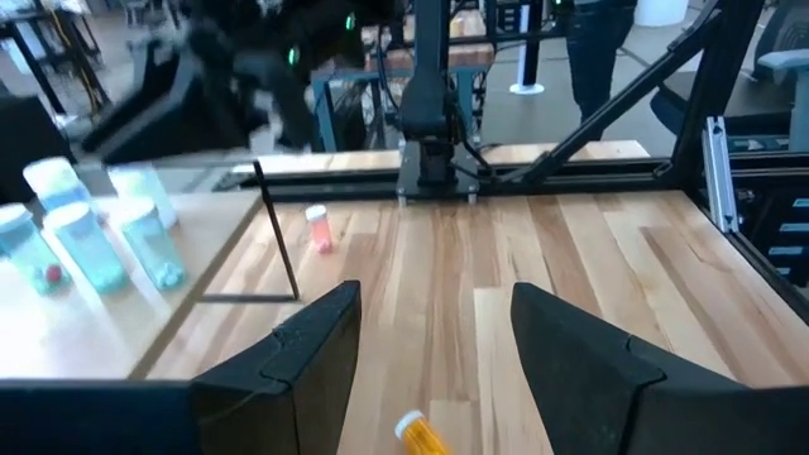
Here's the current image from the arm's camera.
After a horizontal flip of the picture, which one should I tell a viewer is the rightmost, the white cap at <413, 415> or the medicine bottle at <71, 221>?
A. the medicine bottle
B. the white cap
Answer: A
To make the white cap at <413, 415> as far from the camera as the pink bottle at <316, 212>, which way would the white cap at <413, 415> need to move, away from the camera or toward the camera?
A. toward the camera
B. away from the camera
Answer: B
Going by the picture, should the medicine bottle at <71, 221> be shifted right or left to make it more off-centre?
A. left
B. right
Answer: A
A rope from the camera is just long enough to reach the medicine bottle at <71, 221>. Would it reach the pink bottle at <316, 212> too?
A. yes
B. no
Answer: B
